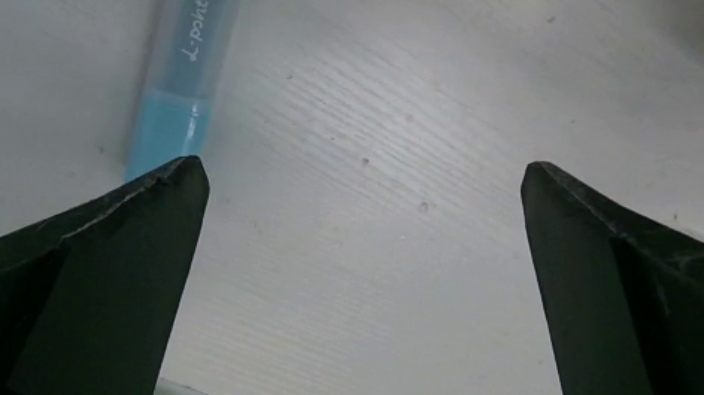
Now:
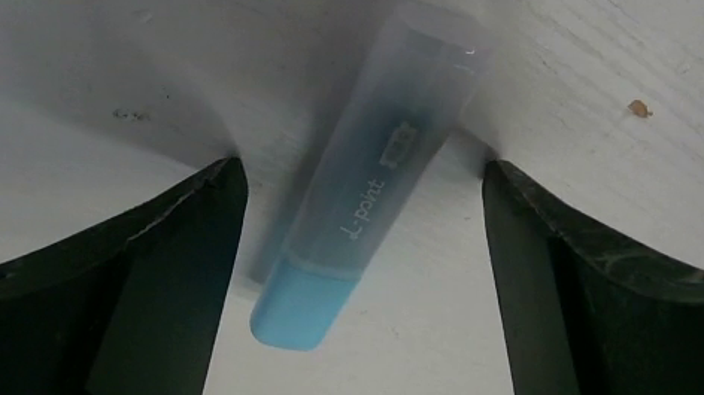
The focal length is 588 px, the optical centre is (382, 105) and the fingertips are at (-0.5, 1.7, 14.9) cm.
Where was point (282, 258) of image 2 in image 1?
[144, 101]
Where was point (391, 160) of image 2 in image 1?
out of view
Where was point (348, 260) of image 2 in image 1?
[191, 84]
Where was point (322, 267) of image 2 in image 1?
[172, 95]
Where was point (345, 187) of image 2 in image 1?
[180, 13]
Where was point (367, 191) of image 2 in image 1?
[196, 11]
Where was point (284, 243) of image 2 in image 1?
[145, 87]
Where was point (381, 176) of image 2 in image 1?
out of view
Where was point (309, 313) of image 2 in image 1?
[167, 141]
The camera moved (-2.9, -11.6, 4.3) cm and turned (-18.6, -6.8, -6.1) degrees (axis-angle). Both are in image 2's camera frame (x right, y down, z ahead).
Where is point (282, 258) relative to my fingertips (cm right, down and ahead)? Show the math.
Same point in image 1: (144, 101)
Lens distortion: small
Without the rotation = (144, 101) rotated by (18.6, 6.8, 6.1) degrees = (222, -116)
Disparity in y = -116 - 258 = -374 px
Pixels from centre = -116 - 105 = -221 px
Depth = (focal length * move down - pixels from centre * move ahead) / disparity = (588 * (-11.6) - (-221) * 4.3) / (-374) = (-6820.8 - (-950.3)) / (-374) = -5870.5 / (-374) = 15.7 cm
Right of the camera = (x - centre x) * depth / focal length = (282 - 382) * 15.7 / 588 = -2.7 cm
Down from the camera = (y - centre y) * depth / focal length = (258 - 105) * 15.7 / 588 = 4.1 cm
Offset = (right, down, depth) - fingertips = (-2.7, 4.1, 15.7) - (-0.5, 1.7, 14.9) = (-2.2, 2.4, 0.8) cm
Would closing now pinch that exact spot? no
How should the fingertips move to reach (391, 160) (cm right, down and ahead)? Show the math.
Same point in image 1: out of view, so can't triangulate
Depth ≈ 12.8 cm
Right of the camera = (x - centre x) * depth / focal length = (391 - 382) * 12.8 / 588 = 0.2 cm
Down from the camera = (y - centre y) * depth / focal length = (160 - 105) * 12.8 / 588 = 1.2 cm
Offset = (right, down, depth) - fingertips = (0.2, 1.2, 12.8) - (-0.5, 1.7, 14.9) = (0.7, -0.5, -2.1) cm
Would closing now pinch that exact spot? no
